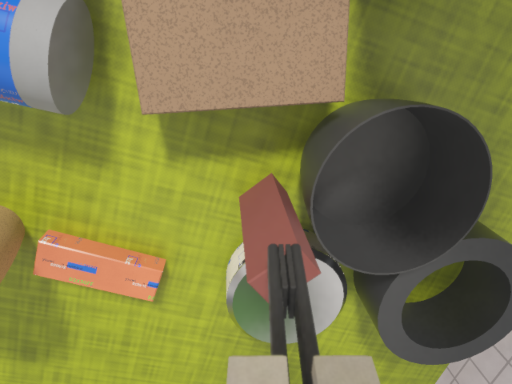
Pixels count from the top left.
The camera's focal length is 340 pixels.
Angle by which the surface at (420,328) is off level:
90 degrees
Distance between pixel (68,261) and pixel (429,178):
25 cm
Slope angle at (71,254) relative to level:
1 degree
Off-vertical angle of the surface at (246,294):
90 degrees
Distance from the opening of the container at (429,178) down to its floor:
5 cm
